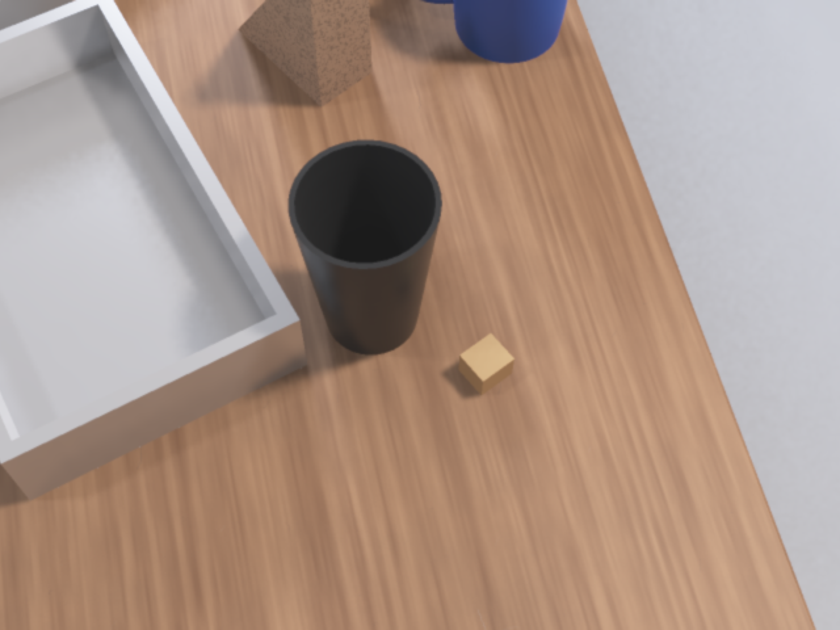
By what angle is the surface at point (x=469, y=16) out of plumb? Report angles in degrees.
around 3 degrees
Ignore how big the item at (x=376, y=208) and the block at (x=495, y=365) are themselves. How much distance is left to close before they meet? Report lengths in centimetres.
around 3.1 centimeters
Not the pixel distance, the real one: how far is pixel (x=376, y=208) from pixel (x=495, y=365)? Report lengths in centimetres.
around 10.3 centimeters
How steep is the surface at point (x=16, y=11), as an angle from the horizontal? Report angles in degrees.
around 90 degrees
